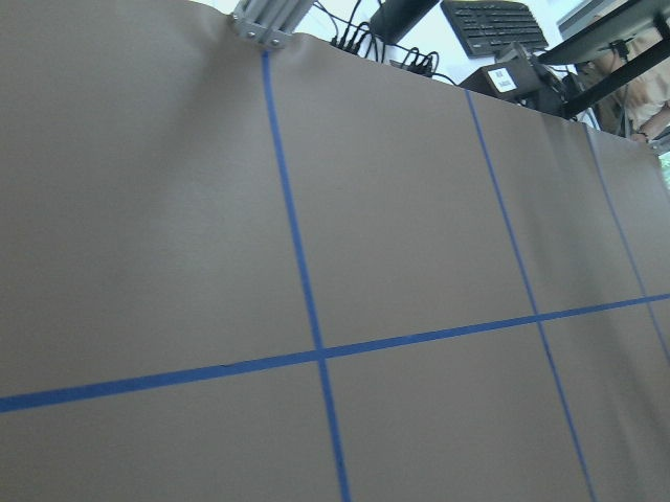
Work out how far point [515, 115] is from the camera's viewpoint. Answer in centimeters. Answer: 89.3 cm
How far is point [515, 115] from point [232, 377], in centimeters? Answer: 72.9 cm
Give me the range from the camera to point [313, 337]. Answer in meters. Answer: 0.479 m
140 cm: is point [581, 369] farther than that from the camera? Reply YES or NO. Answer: NO
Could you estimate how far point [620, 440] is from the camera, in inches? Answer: 28.7 in
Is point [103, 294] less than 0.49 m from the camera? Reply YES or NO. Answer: YES
